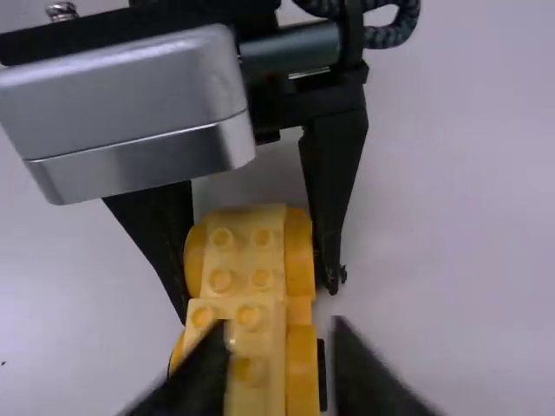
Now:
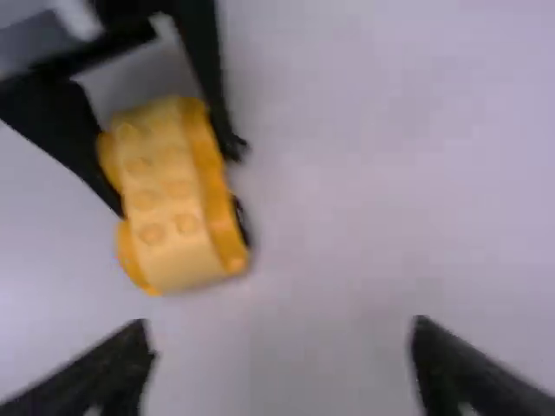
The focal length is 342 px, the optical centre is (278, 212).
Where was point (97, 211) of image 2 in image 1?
[160, 298]
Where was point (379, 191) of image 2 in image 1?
[500, 376]
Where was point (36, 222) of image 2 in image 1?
[96, 290]
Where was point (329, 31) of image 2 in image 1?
[459, 169]
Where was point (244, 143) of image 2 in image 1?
[342, 269]
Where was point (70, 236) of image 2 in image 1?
[124, 317]
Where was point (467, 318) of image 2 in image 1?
out of view
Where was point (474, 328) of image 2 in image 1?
out of view
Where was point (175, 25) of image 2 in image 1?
[315, 141]
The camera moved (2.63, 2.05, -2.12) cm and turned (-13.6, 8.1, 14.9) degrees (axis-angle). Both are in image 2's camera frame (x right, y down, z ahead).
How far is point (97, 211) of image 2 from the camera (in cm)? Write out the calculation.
Match in image 1: (160, 298)
Lens distortion: small
With the camera's turn undone = (160, 298) rotated by (13.6, -8.1, -14.9) degrees = (126, 252)
Shift in y = 252 - 211 = 41 px
Pixels from centre = 252 - 212 = 40 px
Depth = (focal length · move down - pixels from centre · move ahead) / shift = (342 · 2.05 - 40 · (-2.12)) / 41 = (701.1 - (-84.8)) / 41 = 785.9 / 41 = 19.2 cm
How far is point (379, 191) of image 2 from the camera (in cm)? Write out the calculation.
Match in image 1: (500, 376)
Lens distortion: small
With the camera's turn undone = (500, 376) rotated by (13.6, -8.1, -14.9) degrees = (446, 230)
Shift in x = 446 - 379 = 67 px
Pixels from centre = 446 - 278 = 168 px
Depth = (focal length · move right - pixels from centre · move ahead) / shift = (342 · 2.63 - 168 · (-2.12)) / 67 = (899.46 - (-356.16)) / 67 = 1255.62 / 67 = 18.7 cm
